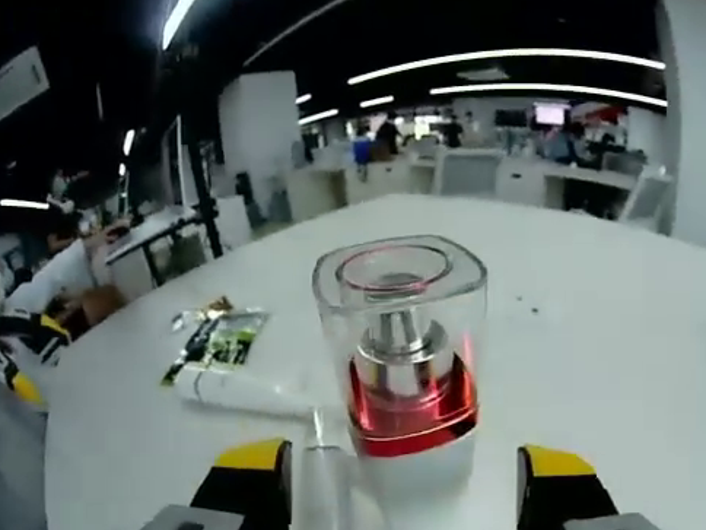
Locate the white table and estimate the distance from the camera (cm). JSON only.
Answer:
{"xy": [649, 378], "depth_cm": 17.2}

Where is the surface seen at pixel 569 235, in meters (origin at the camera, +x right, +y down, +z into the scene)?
(0.454, -0.077, 0.539)

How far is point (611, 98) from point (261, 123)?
18.021 feet

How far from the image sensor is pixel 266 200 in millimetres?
4385

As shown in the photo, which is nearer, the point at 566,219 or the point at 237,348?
the point at 237,348

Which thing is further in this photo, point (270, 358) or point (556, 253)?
point (556, 253)

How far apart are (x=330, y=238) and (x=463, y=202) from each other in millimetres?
458

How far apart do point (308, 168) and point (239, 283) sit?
11.548ft

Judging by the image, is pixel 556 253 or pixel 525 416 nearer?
pixel 525 416

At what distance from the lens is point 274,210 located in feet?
14.647

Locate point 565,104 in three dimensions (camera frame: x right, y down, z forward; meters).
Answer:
(3.227, -2.775, 3.629)

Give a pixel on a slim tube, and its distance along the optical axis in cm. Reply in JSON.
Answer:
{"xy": [321, 502], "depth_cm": 13.5}

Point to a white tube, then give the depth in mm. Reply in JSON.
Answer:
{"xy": [245, 393], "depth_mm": 247}

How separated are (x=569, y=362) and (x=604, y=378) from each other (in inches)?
1.58

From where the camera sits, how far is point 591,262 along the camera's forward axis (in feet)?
1.348

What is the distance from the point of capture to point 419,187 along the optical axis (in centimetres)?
264.0

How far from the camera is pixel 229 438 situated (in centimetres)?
22.1

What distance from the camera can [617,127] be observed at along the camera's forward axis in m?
3.179

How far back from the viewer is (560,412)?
181mm

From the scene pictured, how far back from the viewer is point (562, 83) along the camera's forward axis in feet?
11.474

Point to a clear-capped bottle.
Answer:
[398, 356]
